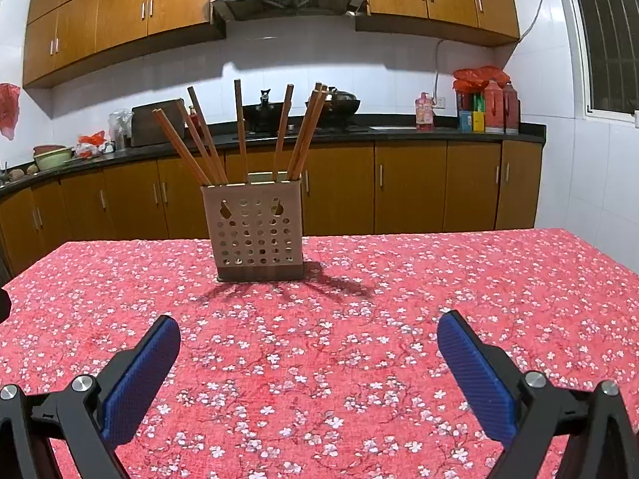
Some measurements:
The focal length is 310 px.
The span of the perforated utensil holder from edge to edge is 0.128 metres.
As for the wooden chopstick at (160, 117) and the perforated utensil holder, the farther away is the perforated utensil holder.
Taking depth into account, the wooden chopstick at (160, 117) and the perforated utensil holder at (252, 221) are 0.180 metres apart.
